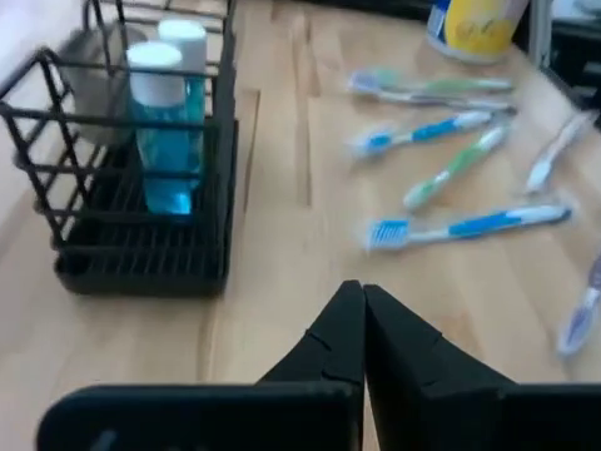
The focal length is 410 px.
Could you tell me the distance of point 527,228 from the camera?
308 millimetres

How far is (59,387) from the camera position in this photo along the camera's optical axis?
0.192m

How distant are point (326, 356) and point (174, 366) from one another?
0.163m

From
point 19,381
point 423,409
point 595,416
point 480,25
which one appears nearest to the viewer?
point 595,416

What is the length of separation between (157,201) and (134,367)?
0.292ft

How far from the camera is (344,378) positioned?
0.192 ft

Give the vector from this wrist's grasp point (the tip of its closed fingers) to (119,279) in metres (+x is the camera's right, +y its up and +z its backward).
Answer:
(-0.113, -0.009, -0.114)

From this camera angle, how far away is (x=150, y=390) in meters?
0.036

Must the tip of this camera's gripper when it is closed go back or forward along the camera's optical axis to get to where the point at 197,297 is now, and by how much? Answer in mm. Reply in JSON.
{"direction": "forward", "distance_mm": 129}

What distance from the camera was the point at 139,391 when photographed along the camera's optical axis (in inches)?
1.40

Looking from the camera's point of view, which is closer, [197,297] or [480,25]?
[197,297]

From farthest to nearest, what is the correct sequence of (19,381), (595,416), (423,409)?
(19,381) > (423,409) > (595,416)

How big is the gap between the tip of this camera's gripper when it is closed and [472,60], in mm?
487

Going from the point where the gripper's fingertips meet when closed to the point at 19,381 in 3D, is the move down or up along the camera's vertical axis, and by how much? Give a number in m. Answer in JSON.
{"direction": "down", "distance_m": 0.051}

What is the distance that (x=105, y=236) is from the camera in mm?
238

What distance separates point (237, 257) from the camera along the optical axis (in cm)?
26.7

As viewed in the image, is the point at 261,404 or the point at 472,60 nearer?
the point at 261,404

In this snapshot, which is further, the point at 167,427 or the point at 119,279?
the point at 119,279

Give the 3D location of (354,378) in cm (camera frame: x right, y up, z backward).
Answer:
(0.8, -2.3, -6.0)

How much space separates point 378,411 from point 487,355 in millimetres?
180

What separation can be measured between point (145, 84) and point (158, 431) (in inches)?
7.61

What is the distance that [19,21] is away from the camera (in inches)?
17.69

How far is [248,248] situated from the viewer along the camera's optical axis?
0.899 ft

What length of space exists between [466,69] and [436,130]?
0.178 m

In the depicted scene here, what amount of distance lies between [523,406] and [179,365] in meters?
0.197

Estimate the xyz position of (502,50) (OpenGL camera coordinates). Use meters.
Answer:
(0.254, 0.220, -0.494)

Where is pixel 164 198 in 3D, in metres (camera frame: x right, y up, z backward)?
(-0.075, 0.015, -0.230)
